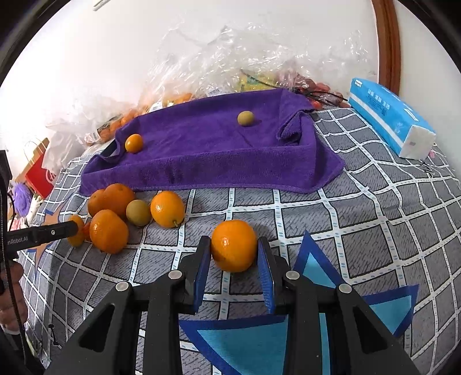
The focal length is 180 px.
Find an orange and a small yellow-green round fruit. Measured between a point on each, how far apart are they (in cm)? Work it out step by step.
Orange: at (234, 241), depth ≈ 10.3 cm
Small yellow-green round fruit: at (138, 211), depth ≈ 15.5 cm
Gap in the image plane ≈ 9.4 cm
Depth gap = 15.5 - 10.3 = 5.2 cm
Distance = sqrt(gap in the image plane^2 + depth gap^2) = sqrt(9.4^2 + 5.2^2) = 10.7 cm
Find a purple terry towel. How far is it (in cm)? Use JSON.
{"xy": [196, 143], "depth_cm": 24.5}
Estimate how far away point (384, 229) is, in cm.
9.9
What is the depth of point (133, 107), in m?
0.427
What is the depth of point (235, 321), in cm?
9.1
